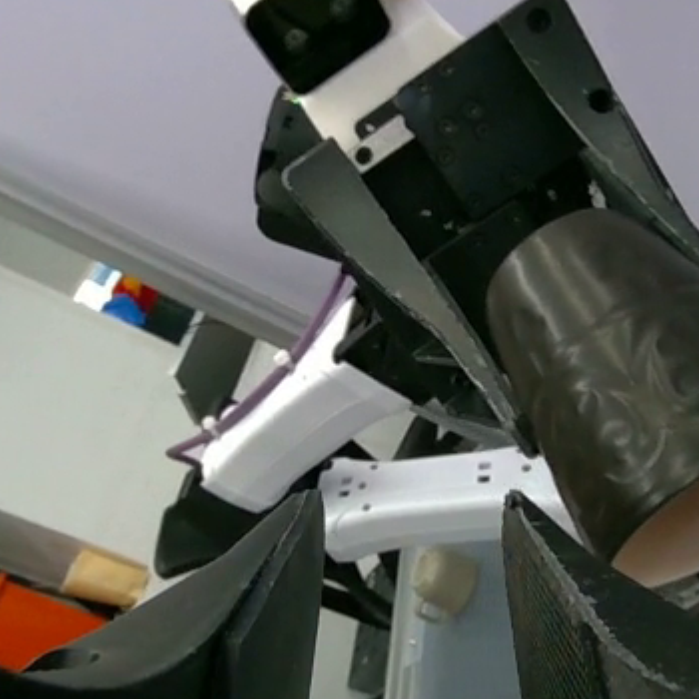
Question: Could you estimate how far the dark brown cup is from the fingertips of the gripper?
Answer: around 5.4 centimetres

